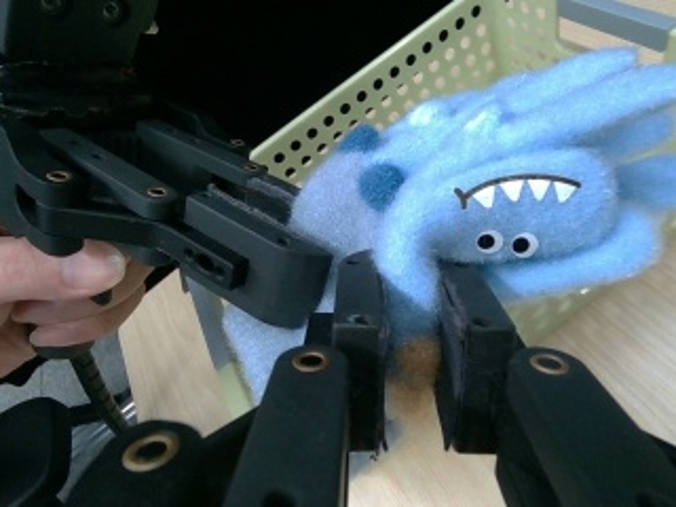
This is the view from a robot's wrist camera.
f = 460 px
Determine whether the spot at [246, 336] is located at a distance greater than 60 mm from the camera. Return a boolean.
True
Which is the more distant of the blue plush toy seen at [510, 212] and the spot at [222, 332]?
spot at [222, 332]
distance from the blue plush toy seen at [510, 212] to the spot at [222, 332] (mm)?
200
